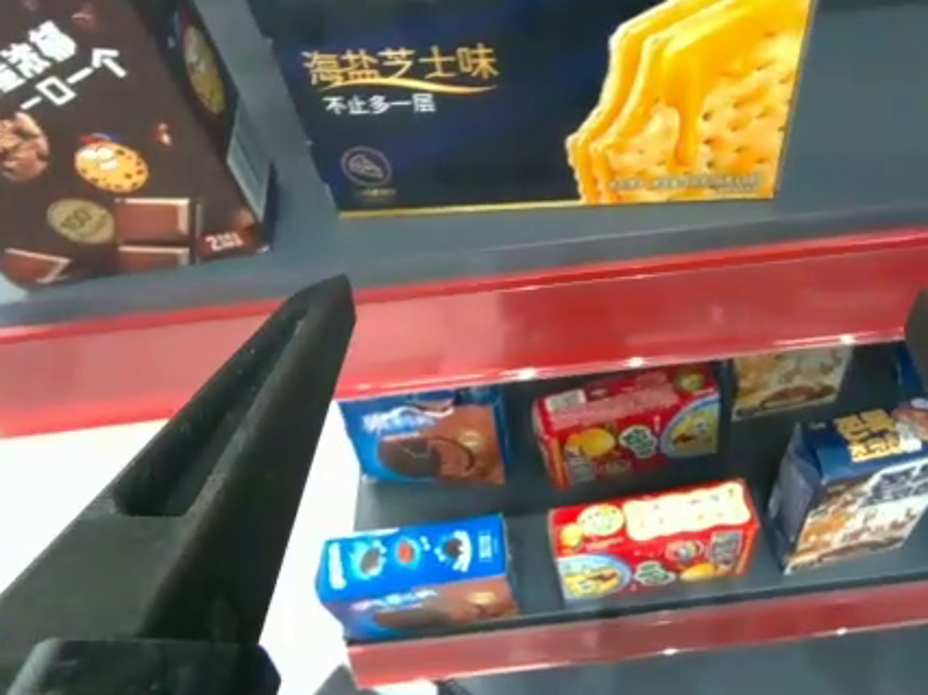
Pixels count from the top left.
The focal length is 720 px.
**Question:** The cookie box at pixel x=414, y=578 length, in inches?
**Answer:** Approx. 5.1 in

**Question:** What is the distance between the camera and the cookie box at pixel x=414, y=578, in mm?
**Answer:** Approx. 487 mm

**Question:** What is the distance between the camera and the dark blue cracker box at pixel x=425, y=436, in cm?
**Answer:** Approx. 57.9 cm

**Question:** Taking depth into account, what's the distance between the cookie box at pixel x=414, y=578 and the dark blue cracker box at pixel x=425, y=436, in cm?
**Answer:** Approx. 12.6 cm

